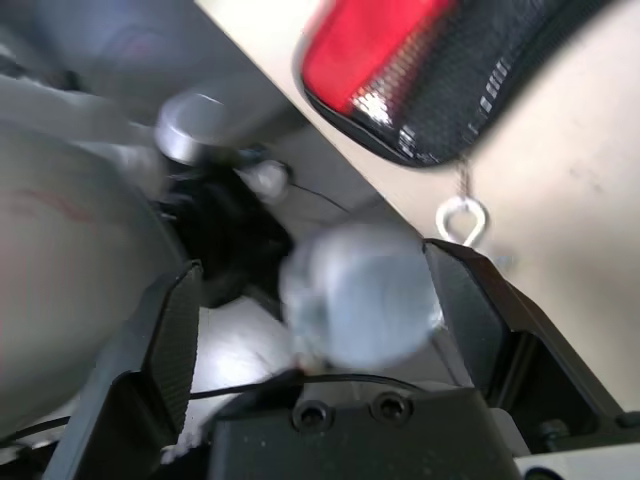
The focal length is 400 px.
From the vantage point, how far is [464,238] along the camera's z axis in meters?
0.262

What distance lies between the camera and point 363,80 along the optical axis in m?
0.262

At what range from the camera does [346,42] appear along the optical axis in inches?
10.33

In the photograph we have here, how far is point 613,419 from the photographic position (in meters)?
0.064

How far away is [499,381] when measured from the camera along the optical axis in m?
0.089

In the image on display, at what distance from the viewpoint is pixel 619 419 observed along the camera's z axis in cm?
6.5

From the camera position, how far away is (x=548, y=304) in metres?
0.240
